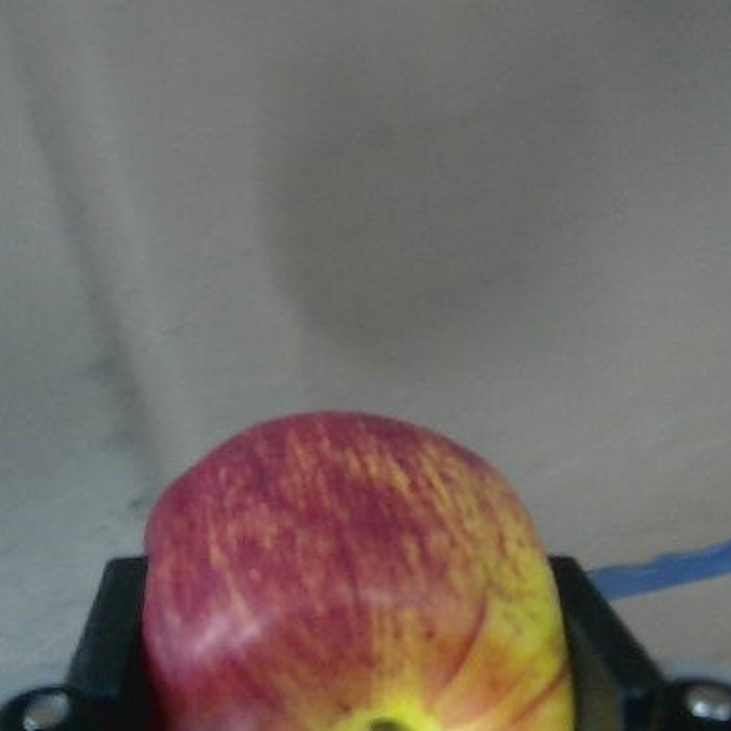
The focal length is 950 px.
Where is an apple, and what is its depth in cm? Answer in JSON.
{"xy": [355, 598], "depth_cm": 12.2}
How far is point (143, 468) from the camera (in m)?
0.24
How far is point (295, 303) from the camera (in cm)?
23.2
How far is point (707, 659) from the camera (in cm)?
25.5
